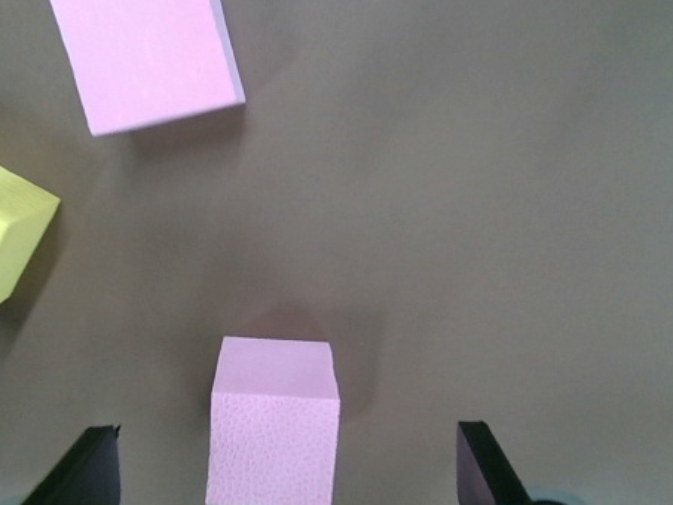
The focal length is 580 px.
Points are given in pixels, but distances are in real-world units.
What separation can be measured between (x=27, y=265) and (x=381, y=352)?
0.198m

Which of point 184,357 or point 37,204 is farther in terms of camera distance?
point 184,357

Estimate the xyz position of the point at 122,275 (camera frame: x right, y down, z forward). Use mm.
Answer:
(-114, 12, 306)

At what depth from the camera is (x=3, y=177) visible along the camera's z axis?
0.274 m

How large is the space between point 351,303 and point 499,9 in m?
0.174

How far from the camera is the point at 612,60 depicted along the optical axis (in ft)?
0.983

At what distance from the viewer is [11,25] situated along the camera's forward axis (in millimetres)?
270

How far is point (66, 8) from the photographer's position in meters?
0.219

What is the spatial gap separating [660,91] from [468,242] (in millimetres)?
131

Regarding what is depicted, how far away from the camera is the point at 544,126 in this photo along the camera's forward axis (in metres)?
0.306

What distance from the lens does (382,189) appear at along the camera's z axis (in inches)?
12.10

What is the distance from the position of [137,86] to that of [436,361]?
0.219 meters

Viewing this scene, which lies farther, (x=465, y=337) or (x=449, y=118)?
(x=465, y=337)

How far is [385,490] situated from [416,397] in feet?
0.213

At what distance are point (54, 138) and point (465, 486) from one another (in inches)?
9.95

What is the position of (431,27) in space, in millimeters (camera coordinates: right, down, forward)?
(48, -115, 287)

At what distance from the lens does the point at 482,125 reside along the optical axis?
303 mm

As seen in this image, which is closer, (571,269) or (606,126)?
(606,126)

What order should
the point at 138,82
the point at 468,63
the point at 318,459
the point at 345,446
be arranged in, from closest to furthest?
the point at 138,82 < the point at 318,459 < the point at 468,63 < the point at 345,446

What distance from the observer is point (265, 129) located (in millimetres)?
293

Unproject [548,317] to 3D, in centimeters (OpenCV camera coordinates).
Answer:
(12.3, 3.7, 33.6)

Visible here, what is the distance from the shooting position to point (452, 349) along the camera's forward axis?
1.103 feet

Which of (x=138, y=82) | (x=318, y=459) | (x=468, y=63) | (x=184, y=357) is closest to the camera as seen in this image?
(x=138, y=82)
